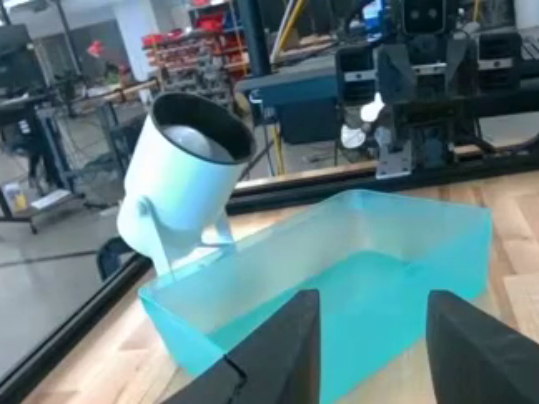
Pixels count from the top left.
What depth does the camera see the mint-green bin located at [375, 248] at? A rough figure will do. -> roughly 0.46 meters
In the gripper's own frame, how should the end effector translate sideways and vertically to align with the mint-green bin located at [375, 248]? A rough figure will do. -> 0.03 meters to the right and 0.12 meters down
